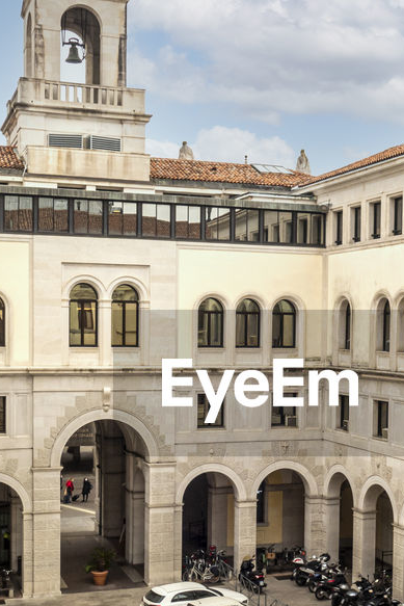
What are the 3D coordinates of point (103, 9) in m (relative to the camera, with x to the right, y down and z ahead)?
(-3.73, -11.11, 36.68)

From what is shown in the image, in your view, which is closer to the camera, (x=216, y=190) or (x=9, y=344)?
(x=9, y=344)

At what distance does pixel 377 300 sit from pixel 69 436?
11.4m

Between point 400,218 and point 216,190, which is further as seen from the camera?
point 216,190

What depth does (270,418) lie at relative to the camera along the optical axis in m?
33.6

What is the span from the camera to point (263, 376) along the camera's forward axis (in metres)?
33.6

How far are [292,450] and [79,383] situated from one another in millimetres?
8358

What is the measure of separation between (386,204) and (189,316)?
7.81m

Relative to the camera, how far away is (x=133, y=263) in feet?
106

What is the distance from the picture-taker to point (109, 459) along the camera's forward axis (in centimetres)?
3709

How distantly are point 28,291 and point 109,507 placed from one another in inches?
435

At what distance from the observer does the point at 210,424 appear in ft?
108

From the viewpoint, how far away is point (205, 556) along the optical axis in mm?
34247

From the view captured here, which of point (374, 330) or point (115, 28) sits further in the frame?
point (115, 28)

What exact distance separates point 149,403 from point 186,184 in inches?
383

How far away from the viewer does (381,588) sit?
29.6 m

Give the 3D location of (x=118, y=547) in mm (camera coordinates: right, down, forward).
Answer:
(-3357, 9839, 36865)

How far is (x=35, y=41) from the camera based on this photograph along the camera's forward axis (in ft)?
119

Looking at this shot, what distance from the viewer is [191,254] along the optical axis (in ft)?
109

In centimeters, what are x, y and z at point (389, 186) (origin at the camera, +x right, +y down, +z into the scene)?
(624, -383, 3089)

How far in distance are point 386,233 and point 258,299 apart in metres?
5.49
